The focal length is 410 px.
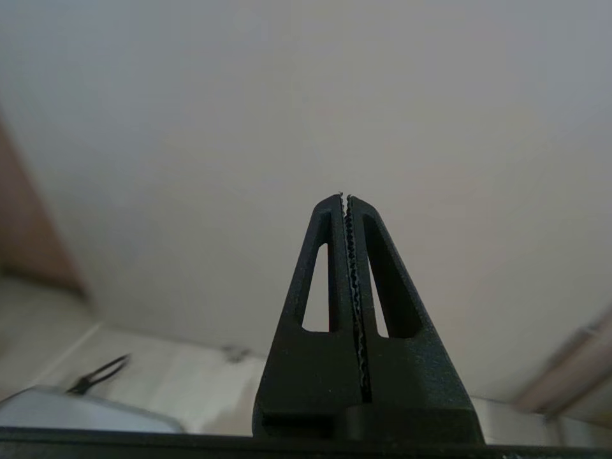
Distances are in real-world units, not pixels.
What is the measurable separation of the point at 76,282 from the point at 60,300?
5.2cm

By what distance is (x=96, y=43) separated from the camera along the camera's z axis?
1.515 ft

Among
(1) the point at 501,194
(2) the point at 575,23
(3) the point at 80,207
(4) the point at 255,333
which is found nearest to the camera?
(2) the point at 575,23

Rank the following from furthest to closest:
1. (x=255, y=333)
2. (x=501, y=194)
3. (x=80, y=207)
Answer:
(x=255, y=333) > (x=80, y=207) > (x=501, y=194)

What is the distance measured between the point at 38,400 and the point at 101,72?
1.552 feet

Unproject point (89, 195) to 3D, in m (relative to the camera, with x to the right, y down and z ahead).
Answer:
(-0.341, -0.053, 0.637)

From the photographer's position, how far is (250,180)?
1.824ft

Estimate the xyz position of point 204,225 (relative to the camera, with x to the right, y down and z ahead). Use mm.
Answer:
(-158, -5, 635)

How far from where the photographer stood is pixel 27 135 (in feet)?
1.90

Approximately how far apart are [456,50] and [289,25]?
16.5cm

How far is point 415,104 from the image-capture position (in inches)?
17.21

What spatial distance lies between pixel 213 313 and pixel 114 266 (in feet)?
0.69

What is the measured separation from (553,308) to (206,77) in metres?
0.59

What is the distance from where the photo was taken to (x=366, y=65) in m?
0.42

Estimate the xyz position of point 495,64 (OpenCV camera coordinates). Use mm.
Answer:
(181, -158, 392)

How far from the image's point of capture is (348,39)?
1.327ft

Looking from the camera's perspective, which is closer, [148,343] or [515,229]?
[515,229]

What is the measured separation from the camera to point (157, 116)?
1.683 feet

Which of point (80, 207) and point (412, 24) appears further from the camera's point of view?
point (80, 207)

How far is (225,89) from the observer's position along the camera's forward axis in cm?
46.9

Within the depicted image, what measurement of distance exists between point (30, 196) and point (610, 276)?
98.0cm

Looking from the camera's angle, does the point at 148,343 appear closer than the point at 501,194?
No

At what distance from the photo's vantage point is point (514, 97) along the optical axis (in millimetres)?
410
